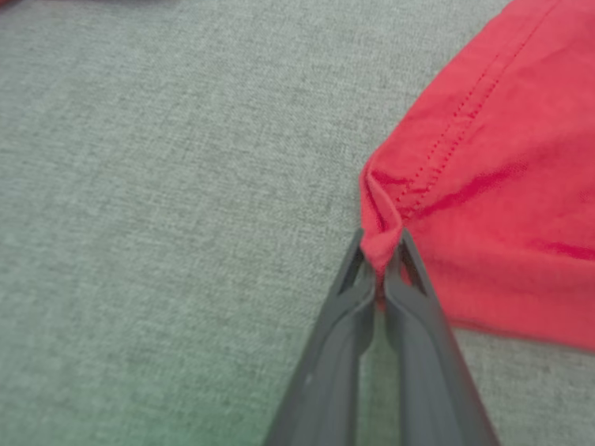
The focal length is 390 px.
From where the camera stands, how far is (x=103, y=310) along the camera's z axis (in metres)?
0.105

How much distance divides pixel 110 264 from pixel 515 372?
10.9cm

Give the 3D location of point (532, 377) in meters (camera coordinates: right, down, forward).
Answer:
(0.059, 0.040, 0.087)

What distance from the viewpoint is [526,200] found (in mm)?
106

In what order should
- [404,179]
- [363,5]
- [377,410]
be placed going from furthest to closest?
[363,5] → [404,179] → [377,410]

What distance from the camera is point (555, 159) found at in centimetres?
10.8

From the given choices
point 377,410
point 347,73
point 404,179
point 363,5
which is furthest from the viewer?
point 363,5

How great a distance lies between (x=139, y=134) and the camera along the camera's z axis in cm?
13.2

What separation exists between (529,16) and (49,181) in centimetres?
17.9

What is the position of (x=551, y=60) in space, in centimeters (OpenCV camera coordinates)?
(9.5, -6.2, 12.8)

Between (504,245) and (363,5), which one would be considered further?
(363,5)

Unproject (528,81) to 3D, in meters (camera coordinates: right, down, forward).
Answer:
(0.082, -0.052, 0.124)

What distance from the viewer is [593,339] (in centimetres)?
9.0

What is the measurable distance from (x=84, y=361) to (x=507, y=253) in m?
0.111

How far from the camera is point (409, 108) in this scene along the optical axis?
12.7 centimetres

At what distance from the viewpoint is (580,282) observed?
0.093 m

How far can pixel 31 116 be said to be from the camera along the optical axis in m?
0.138

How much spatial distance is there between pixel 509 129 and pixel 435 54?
0.052 meters

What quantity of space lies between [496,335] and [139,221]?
0.104 meters

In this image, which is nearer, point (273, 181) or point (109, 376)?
point (109, 376)

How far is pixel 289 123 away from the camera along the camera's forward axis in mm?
131

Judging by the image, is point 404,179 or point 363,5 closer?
point 404,179

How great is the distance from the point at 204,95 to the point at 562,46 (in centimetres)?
13.5
